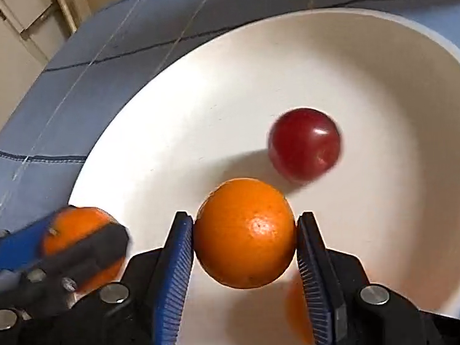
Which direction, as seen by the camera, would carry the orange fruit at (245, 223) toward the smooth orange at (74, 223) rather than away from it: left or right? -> left
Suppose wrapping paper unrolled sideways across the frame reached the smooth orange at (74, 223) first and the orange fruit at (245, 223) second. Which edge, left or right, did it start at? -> left
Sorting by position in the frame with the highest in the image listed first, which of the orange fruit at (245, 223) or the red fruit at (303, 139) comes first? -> the red fruit
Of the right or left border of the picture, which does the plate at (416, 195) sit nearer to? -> right
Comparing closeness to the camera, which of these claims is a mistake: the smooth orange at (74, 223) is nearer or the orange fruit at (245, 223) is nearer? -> the smooth orange is nearer
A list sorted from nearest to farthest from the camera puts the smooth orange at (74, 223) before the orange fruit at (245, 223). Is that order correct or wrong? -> wrong
